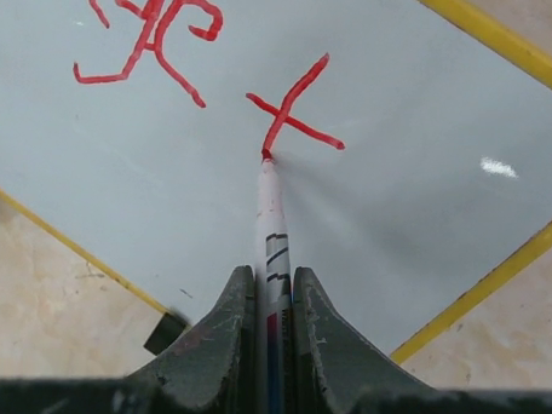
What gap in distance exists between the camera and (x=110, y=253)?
275mm

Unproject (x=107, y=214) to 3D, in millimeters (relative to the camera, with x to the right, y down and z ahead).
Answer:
(-81, 4, 256)

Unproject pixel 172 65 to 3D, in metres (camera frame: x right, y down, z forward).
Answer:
(-0.036, -0.049, 0.184)

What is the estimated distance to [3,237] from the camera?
0.315 meters

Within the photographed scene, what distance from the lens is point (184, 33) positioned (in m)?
0.174

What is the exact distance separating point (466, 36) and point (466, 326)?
0.704 ft

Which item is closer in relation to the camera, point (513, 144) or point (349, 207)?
point (513, 144)

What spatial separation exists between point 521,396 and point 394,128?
0.429 ft

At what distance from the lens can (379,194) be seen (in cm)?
17.4

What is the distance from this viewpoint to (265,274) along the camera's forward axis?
130 millimetres

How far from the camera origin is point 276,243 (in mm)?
149

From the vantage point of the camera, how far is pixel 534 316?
0.302m

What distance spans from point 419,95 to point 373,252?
0.212 feet

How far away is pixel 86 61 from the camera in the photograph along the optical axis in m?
0.202

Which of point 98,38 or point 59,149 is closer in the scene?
point 98,38

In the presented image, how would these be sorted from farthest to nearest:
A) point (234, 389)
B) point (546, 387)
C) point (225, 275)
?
1. point (546, 387)
2. point (225, 275)
3. point (234, 389)

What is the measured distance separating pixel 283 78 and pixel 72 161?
12.5cm

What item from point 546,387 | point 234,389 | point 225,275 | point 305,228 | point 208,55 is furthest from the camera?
point 546,387

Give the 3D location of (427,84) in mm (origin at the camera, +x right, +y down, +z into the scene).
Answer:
(43, -34, 145)

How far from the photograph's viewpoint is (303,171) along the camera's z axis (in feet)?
0.603

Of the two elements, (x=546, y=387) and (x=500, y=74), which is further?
(x=546, y=387)

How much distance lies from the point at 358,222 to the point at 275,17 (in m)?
0.074

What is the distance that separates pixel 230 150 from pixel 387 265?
72 millimetres
